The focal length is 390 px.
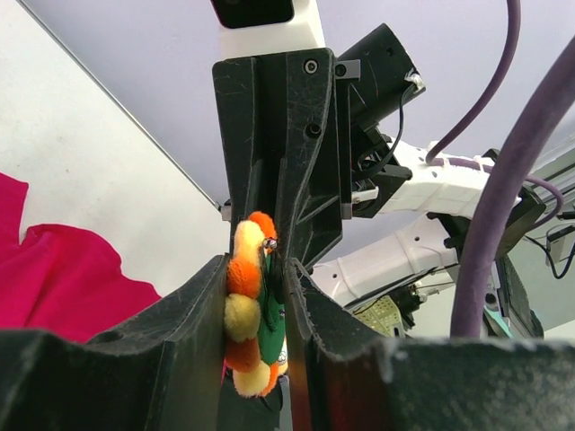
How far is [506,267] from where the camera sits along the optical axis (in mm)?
719

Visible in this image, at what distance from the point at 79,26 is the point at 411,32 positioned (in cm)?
58.8

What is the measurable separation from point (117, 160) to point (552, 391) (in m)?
0.63

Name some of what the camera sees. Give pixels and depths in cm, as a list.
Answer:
- brooch [252, 305]: 13.4 cm

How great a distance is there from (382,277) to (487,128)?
46.6 cm

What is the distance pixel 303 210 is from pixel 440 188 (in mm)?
247

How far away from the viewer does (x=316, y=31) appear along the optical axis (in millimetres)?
208

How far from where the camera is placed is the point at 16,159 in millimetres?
434

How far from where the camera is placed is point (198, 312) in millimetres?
88

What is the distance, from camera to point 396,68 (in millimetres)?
269

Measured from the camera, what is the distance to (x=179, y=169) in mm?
740

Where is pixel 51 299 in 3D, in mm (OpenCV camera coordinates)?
(-226, 81, 359)

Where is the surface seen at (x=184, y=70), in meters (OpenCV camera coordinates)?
(-0.191, -0.267, 0.710)

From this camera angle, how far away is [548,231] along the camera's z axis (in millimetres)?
683

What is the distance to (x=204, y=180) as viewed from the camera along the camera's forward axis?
819 mm

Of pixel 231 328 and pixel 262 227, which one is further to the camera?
pixel 262 227

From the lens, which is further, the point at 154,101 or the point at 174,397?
the point at 154,101

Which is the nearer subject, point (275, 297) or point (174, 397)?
point (174, 397)
